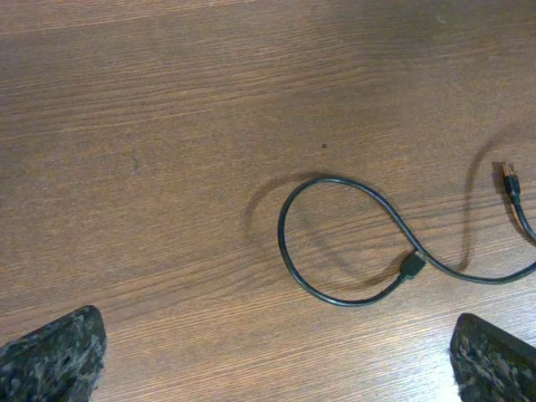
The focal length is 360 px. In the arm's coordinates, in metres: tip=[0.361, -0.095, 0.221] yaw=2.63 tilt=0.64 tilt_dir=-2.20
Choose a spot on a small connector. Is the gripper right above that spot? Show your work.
Small connector: at (412, 264)
Going straight down, the gripper lands at: (261, 287)
Error right in the image ≈ 0.138 m
Error up in the image ≈ 0.021 m
Image right, in the arm's axes = (cos(yaw), sin(yaw)) = (cos(2.63), sin(2.63)) = (-0.872, 0.490)
Image up, in the arm's axes = (-sin(yaw), cos(yaw)) = (-0.490, -0.872)
Move = error right × image right + error up × image up = 0.138 × (-0.872, 0.490) + 0.021 × (-0.490, -0.872) = (-0.131, 0.049) m
Target = tip + move = (0.361, -0.095) + (-0.131, 0.049) = (0.230, -0.046) m
Length of the move = √((-0.131)² + 0.049²) = 0.140 m
Lined up (within 0.02 m)? 0.140 ≥ 0.02, so no
